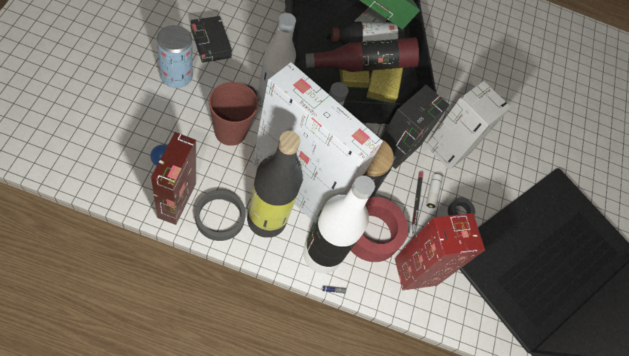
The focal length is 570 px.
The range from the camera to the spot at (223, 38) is 48.1 in.
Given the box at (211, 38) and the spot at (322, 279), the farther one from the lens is the box at (211, 38).
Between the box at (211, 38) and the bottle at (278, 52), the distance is 8.8 in.
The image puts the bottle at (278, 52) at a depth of 41.9 in.
